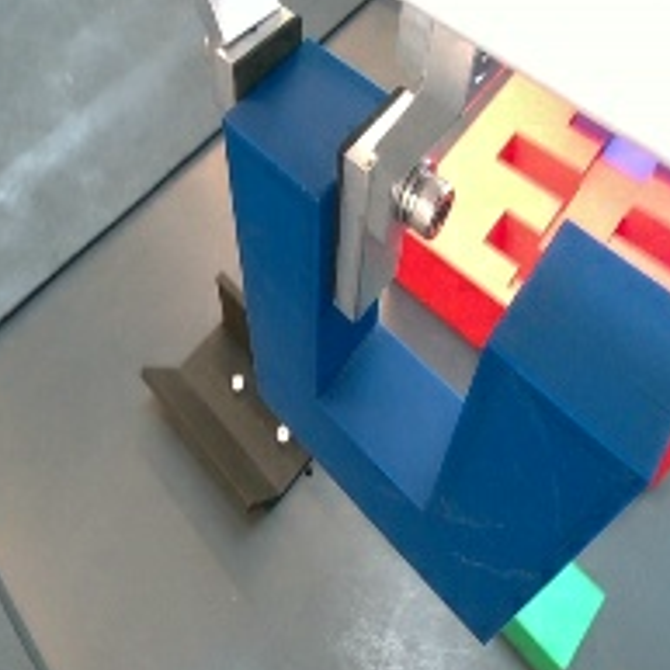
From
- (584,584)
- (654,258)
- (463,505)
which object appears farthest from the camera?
(654,258)

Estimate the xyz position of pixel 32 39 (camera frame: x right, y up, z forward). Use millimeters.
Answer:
(-273, 201, 465)

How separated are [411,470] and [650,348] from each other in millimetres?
74

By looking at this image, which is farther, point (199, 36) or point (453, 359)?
point (199, 36)

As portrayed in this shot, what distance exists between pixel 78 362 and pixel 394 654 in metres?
0.303

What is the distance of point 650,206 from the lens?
44.9 centimetres

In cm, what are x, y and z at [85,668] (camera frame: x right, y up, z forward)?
(-16.4, -16.5, 33.7)

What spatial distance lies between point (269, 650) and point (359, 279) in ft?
0.899

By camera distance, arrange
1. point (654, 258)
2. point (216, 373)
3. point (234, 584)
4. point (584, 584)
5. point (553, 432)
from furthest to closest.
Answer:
point (654, 258), point (216, 373), point (234, 584), point (584, 584), point (553, 432)

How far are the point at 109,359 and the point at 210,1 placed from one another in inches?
14.52

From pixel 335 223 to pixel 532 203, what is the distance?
364 mm

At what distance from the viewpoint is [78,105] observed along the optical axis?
48.8 cm

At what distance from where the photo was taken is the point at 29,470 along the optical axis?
0.396 metres

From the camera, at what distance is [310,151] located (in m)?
0.124

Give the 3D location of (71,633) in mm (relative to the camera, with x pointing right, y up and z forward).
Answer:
(-178, -152, 346)

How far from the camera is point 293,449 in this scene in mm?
402

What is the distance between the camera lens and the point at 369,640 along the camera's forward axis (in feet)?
1.153

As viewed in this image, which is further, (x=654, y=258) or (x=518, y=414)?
(x=654, y=258)

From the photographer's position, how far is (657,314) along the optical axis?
10.8cm

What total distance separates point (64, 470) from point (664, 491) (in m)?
0.439

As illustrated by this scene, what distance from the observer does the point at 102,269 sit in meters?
0.485

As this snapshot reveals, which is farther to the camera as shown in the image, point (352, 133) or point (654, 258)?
point (654, 258)

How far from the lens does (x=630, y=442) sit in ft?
0.318
